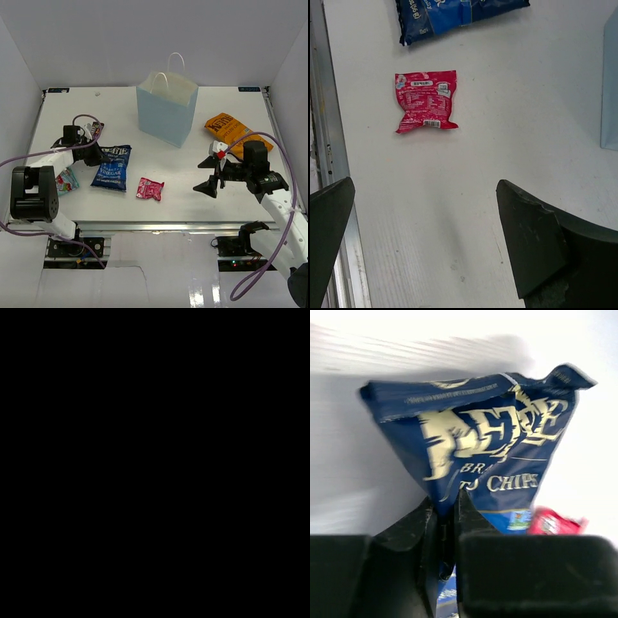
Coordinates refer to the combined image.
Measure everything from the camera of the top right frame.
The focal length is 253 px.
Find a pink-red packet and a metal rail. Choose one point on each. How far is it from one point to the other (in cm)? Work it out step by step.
Pink-red packet: pixel (425, 99), depth ~ 34.2 cm
Metal rail: pixel (326, 128), depth ~ 36.7 cm
Offset in the image plane ~ 15.0 cm
Depth offset = 36.7 - 34.2 = 2.5 cm
Total distance = sqrt(offset in the image plane**2 + depth offset**2) = sqrt(15.0**2 + 2.5**2) = 15.2 cm
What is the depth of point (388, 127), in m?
0.352
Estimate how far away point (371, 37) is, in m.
0.411
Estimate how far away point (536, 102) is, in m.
0.347
